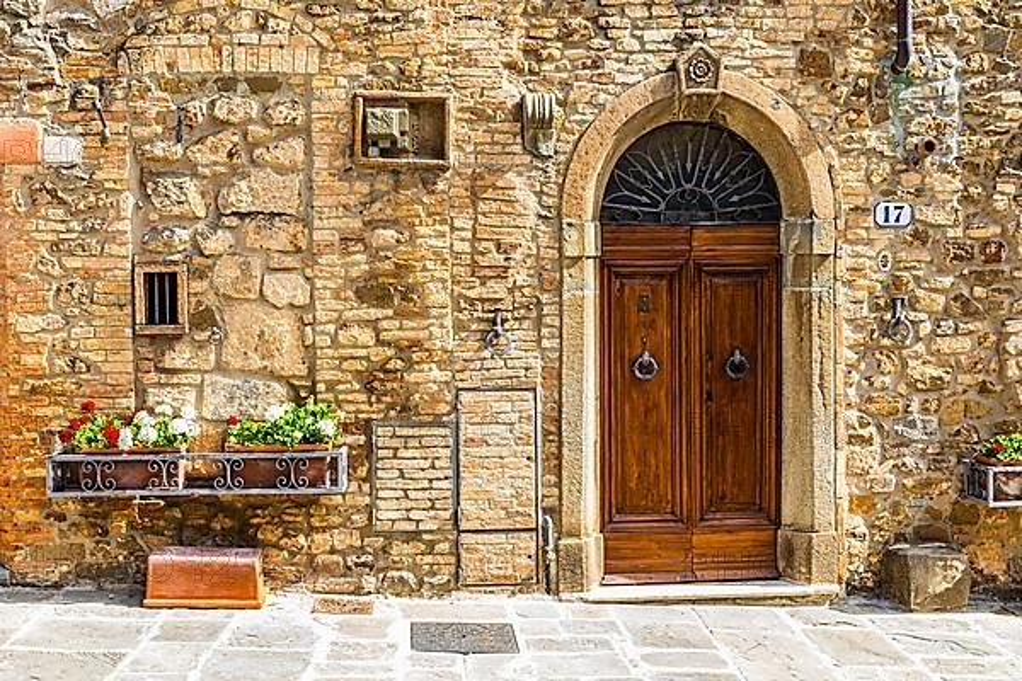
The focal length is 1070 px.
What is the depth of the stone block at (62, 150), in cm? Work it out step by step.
Endpoints: (42, 151), (82, 151)
Physical size: about 23.7 cm
Apparent size = 82 - 42 = 40 px
Depth = focal length * physical size / apparent size = 1070 * 23.7 / 40 = 634.0 cm
